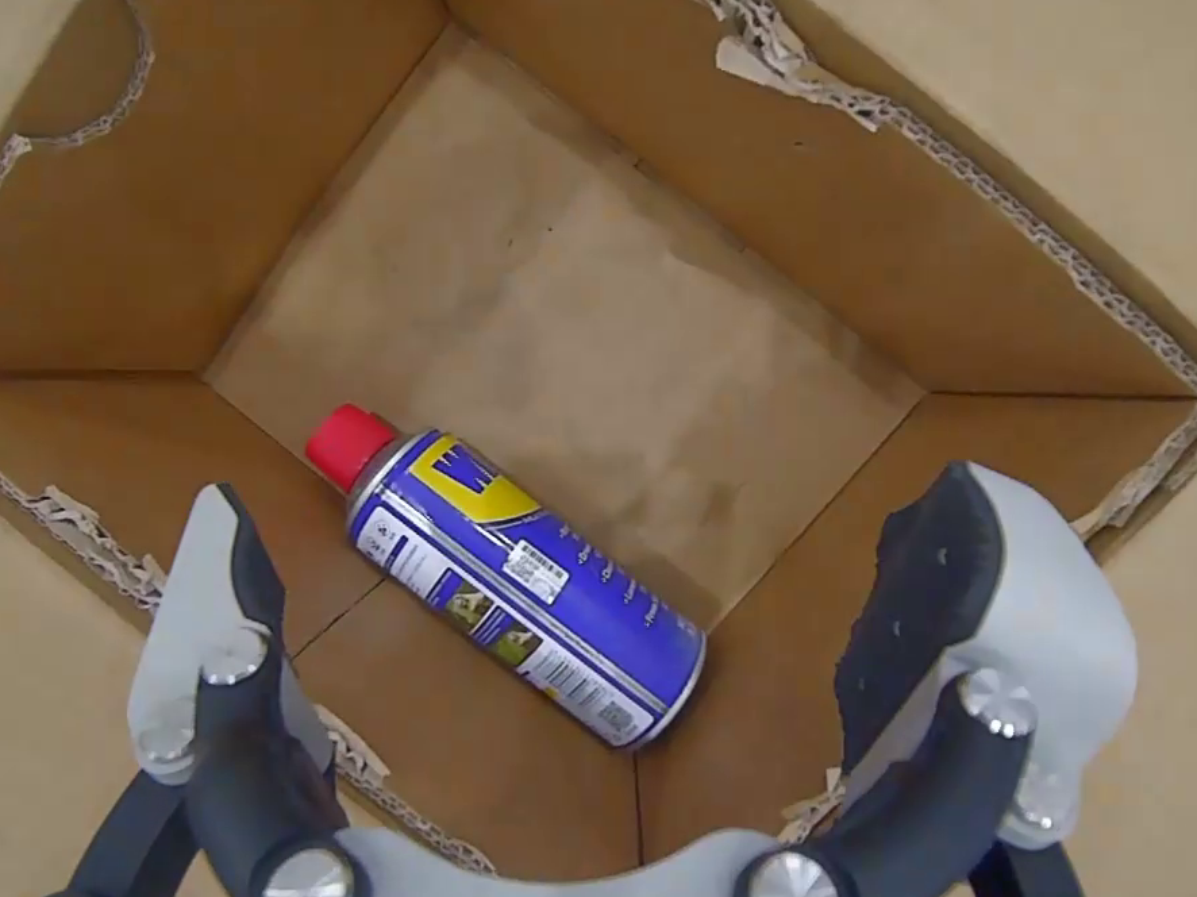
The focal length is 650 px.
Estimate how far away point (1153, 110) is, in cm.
13.7
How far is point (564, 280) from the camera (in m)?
0.311
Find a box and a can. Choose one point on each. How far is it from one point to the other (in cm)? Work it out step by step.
Box: pixel (889, 108), depth ≈ 15.2 cm
Can: pixel (524, 577), depth ≈ 26.5 cm
Offset across the image ≈ 16.7 cm
Depth offset = 26.5 - 15.2 = 11.3 cm
Straight-line distance = √(offset across the image² + depth offset²) = √(16.7² + 11.3²) = 20.2 cm
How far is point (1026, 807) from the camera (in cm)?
7.2
